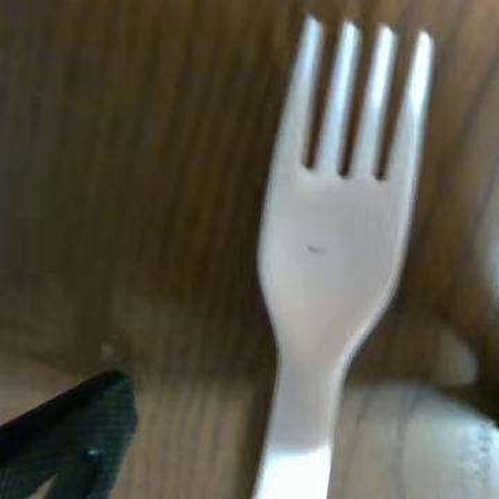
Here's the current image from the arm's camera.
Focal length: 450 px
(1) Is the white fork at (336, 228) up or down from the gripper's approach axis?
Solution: up
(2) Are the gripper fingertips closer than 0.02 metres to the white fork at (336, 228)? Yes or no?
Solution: no
